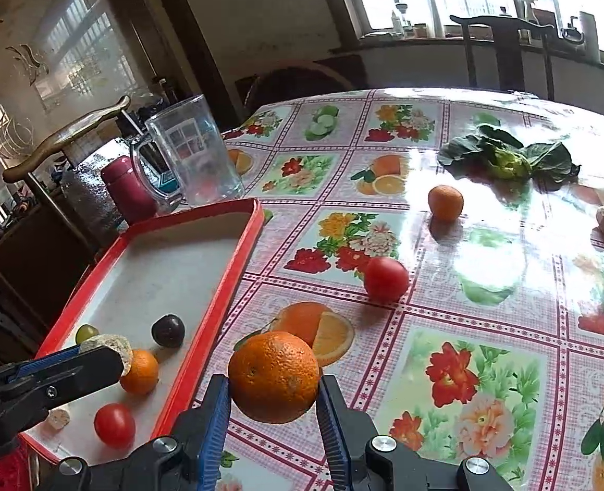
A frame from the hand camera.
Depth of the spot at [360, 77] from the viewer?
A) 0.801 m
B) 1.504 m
B
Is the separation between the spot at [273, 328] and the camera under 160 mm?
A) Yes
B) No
B
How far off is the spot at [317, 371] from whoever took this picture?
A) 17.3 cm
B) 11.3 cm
B
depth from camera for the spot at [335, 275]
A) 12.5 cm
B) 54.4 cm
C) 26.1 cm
C
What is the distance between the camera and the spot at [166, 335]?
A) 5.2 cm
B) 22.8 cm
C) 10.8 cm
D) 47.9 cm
B
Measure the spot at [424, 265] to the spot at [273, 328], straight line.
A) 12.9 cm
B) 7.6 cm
A
